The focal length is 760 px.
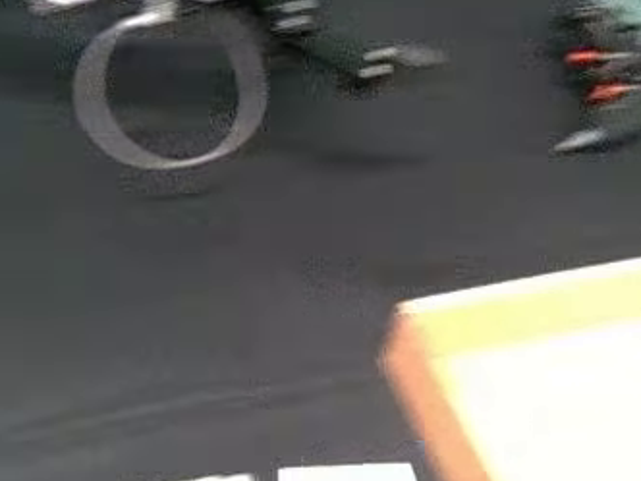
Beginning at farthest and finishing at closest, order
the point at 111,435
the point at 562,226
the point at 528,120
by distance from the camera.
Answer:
1. the point at 528,120
2. the point at 562,226
3. the point at 111,435

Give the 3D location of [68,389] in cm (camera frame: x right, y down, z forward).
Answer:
(-10.3, 6.1, 30.4)

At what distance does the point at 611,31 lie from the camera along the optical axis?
0.54 meters

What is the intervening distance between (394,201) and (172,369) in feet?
0.55

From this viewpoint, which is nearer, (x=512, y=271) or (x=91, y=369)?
(x=91, y=369)

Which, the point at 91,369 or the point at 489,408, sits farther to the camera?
the point at 489,408

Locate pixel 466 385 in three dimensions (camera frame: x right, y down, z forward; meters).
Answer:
(0.066, 0.066, 0.346)

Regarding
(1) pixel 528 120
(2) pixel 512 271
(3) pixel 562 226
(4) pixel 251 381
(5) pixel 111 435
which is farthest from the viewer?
(1) pixel 528 120

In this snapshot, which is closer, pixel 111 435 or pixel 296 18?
pixel 111 435

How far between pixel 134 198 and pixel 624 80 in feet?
1.09

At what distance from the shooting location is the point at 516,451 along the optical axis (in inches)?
12.81

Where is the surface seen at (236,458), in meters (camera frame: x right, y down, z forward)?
(-0.033, 0.087, 0.297)

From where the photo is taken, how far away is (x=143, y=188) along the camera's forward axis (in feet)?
1.30

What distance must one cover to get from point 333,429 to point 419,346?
50mm

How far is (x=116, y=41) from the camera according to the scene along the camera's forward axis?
480mm

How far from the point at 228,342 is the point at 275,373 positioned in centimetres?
2.6

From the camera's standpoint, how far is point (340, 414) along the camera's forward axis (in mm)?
321

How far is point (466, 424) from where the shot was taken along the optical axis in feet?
0.94

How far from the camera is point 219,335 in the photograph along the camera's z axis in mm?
338

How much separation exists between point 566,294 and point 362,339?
9.9 centimetres

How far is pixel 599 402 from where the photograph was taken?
1.158ft

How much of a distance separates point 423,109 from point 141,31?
0.615 feet

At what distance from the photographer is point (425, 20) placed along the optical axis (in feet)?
1.91
